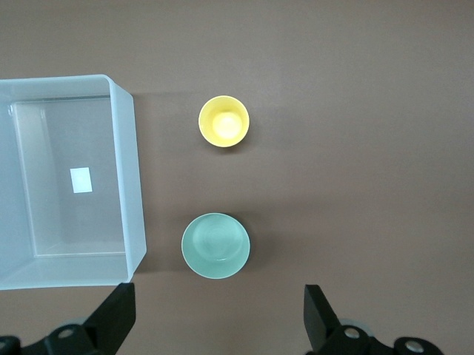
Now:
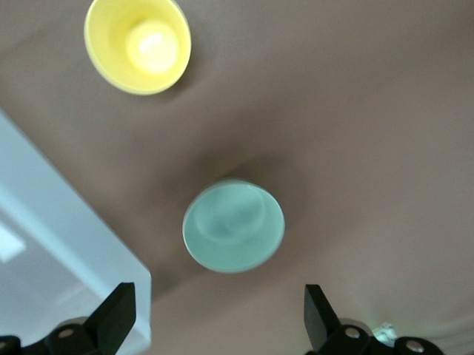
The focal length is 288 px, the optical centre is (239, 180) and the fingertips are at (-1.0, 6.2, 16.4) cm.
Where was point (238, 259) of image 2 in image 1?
[207, 270]
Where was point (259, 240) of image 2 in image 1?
[226, 265]
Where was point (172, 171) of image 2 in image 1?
[199, 194]
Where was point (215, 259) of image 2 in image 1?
[194, 262]
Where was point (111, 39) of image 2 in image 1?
[210, 112]
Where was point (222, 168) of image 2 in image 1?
[227, 207]
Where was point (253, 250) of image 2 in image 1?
[219, 269]
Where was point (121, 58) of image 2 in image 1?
[209, 122]
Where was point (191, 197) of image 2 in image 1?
[199, 215]
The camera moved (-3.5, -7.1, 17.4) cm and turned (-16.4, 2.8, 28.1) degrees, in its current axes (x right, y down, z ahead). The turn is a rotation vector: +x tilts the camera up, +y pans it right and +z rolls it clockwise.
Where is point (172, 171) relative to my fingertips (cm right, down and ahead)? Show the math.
Same point in image 1: (199, 194)
Lens distortion: small
With the camera's turn undone = (199, 194) rotated by (16.4, -2.8, -28.1) degrees = (176, 135)
Disparity in y = 135 − 171 = -36 px
Pixels from centre = 135 − 180 = -45 px
Depth = (focal length × move down − pixels from centre × move ahead) / disparity = (288 × (-7.1) − (-45) × 17.4) / (-36) = (-2044.8 − (-783)) / (-36) = -1261.8 / (-36) = 35.0 cm
Right of the camera = (x − centre x) × depth / focal length = (172 − 239) × 35.0 / 288 = -8.1 cm
Down from the camera = (y − centre y) × depth / focal length = (171 − 180) × 35.0 / 288 = -1.1 cm
Offset = (right, down, depth) − fingertips = (-8.1, -1.1, 35.0) − (-1.0, 6.2, 16.4) = (-7.1, -7.3, 18.6) cm
Is that point where the fingertips would close? no
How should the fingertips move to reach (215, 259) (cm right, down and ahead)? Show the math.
Same point in image 1: (194, 262)
Lens distortion: small
With the camera's turn undone = (194, 262) rotated by (16.4, -2.8, -28.1) degrees = (205, 195)
Disparity in y = 195 − 259 = -64 px
Pixels from centre = 195 − 180 = 15 px
Depth = (focal length × move down − pixels from centre × move ahead) / disparity = (288 × (-7.1) − 15 × 17.4) / (-64) = (-2044.8 − 261) / (-64) = -2305.8 / (-64) = 36.0 cm
Right of the camera = (x − centre x) × depth / focal length = (215 − 239) × 36.0 / 288 = -3.0 cm
Down from the camera = (y − centre y) × depth / focal length = (259 − 180) × 36.0 / 288 = 9.9 cm
Offset = (right, down, depth) − fingertips = (-3.0, 9.9, 36.0) − (-1.0, 6.2, 16.4) = (-2.0, 3.7, 19.6) cm
Is that point where the fingertips would close? no
